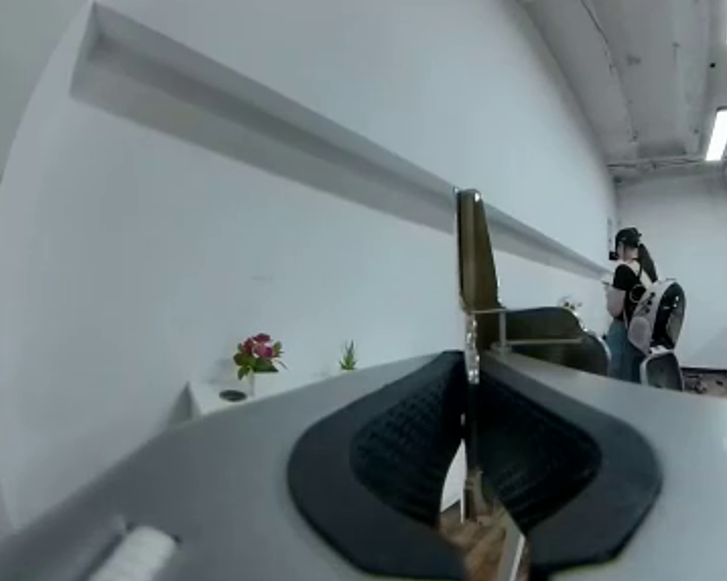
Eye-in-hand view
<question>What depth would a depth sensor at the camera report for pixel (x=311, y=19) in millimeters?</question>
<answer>637</answer>
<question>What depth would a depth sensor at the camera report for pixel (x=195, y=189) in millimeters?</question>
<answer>739</answer>
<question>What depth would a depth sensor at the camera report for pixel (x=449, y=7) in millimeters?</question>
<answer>916</answer>
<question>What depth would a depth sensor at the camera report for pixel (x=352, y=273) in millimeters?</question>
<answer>1066</answer>
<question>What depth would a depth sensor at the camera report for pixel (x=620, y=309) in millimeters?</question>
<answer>1465</answer>
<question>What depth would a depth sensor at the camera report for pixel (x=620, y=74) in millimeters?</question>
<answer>1763</answer>
